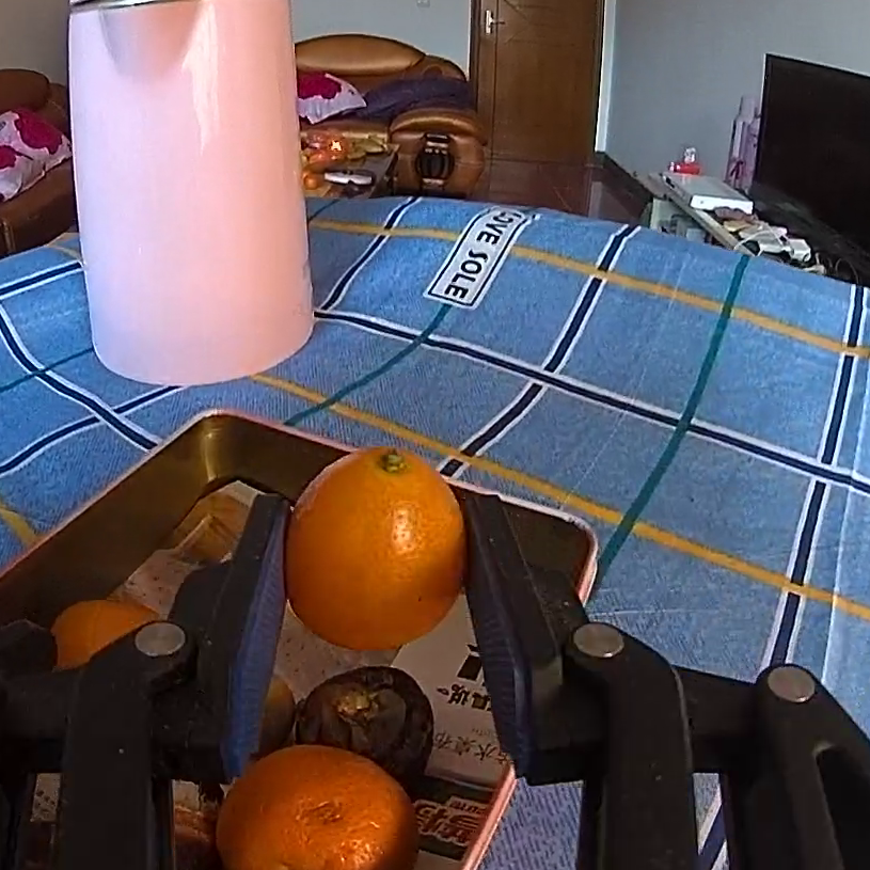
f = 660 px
the orange located at 377,526 est. width: 3 cm
farther one between the television and the orange located at 377,526: the television
the blue checked cloth depth (from camera): 26 cm
